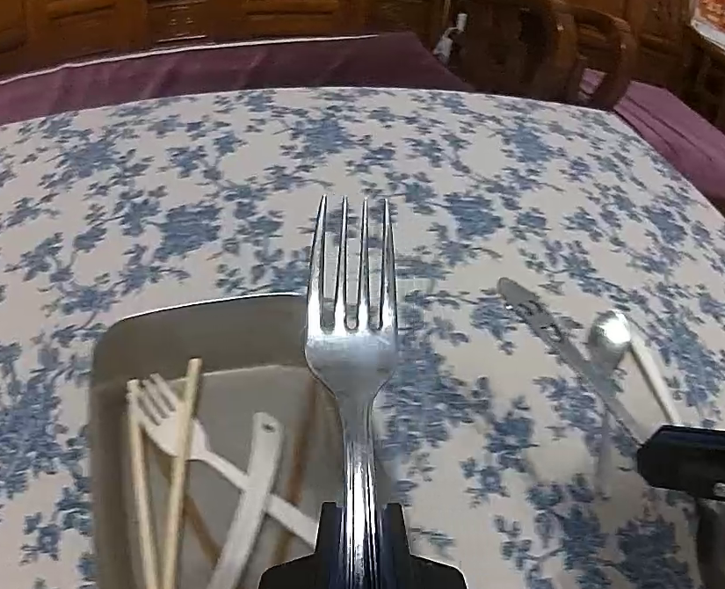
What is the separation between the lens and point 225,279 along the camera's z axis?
0.35 metres

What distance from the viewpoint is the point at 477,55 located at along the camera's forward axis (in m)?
0.97

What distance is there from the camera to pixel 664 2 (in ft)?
4.08

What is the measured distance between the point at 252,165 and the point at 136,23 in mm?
846

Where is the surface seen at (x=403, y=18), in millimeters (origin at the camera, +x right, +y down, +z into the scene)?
(95, -661, 1167)

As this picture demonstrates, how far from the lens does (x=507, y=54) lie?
874 millimetres

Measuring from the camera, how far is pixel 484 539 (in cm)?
24.1

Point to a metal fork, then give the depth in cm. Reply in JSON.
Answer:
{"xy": [352, 351], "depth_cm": 14.5}

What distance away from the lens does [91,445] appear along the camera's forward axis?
19.9 centimetres

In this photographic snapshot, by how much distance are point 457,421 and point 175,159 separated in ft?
1.14

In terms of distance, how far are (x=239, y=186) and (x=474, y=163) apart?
228mm

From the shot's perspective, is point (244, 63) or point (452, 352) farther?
point (244, 63)

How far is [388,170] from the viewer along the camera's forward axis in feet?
1.60

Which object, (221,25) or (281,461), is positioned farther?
(221,25)

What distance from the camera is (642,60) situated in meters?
1.33

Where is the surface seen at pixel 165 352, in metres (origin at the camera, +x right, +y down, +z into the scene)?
(-0.104, 0.028, 0.271)

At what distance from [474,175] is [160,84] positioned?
2.149ft

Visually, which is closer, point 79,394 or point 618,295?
point 79,394
